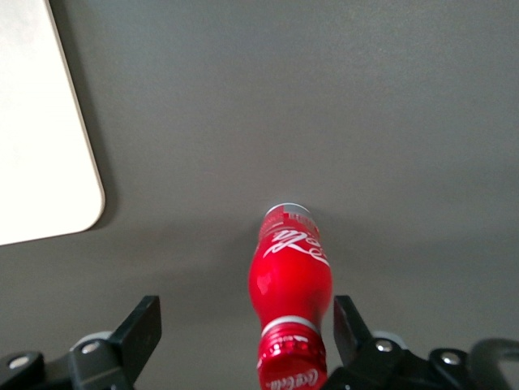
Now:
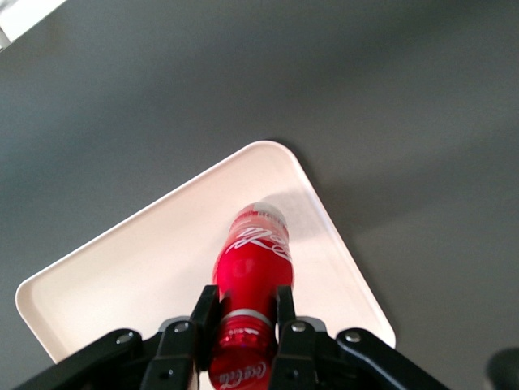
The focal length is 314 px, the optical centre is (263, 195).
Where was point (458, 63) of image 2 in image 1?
out of view
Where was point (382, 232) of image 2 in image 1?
[111, 79]
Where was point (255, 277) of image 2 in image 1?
moved
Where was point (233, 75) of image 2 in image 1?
out of view
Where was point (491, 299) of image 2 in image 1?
[208, 192]
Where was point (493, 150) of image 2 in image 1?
[243, 22]
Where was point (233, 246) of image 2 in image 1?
moved
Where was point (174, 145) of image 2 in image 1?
out of view
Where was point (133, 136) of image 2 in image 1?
out of view
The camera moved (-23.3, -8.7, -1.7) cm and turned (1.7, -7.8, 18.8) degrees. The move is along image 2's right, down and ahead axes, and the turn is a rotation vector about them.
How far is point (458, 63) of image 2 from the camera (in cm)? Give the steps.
Same point in image 1: out of view, so can't triangulate
Depth ≈ 26.8 cm
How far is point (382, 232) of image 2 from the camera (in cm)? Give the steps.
Same point in image 1: (111, 79)
Lens distortion: small
Without the rotation = (111, 79) rotated by (-1.7, 7.8, -18.8) degrees = (136, 140)
Disparity in x = 136 - 382 = -246 px
Pixels from centre = 136 - 263 = -127 px
Depth = (focal length · move right - pixels from centre · move ahead) / disparity = (314 · (-23.3) - (-127) · (-1.7)) / (-246) = (-7316.2 - 215.9) / (-246) = -7532.1 / (-246) = 30.6 cm
